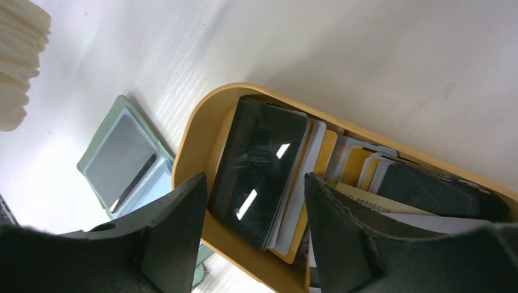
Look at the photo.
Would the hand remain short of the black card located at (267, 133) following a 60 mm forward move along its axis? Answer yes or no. no
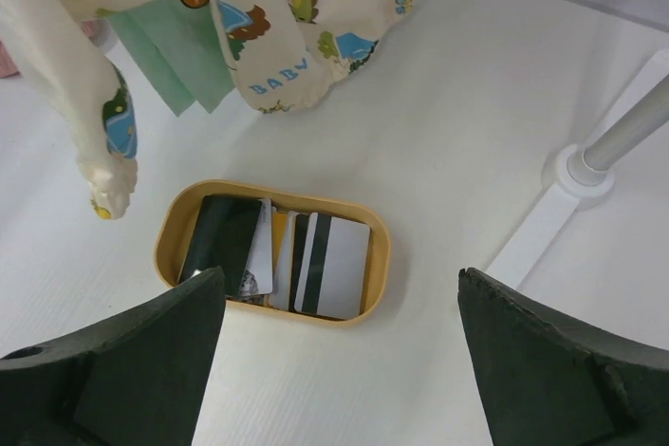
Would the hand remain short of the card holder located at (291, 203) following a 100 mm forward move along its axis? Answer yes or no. yes
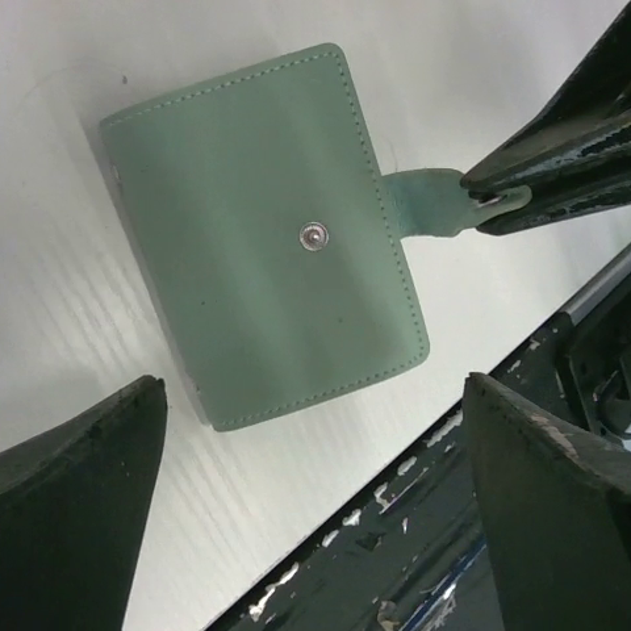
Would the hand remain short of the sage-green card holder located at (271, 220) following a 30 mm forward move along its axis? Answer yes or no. yes
